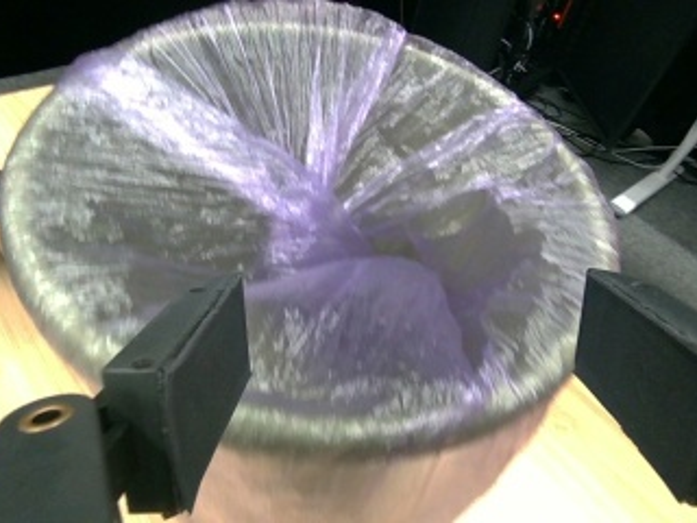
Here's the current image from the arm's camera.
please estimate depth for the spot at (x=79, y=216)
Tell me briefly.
Somewhere near 6.3 inches.
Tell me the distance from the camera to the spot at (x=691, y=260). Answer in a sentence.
The depth is 57.8 inches.
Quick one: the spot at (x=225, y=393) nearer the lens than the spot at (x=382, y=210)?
yes
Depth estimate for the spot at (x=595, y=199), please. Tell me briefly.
Somewhere near 7.5 inches.
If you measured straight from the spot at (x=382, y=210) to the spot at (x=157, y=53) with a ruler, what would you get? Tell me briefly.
About 4.5 inches.
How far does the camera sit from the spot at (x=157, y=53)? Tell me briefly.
Estimated at 7.8 inches.
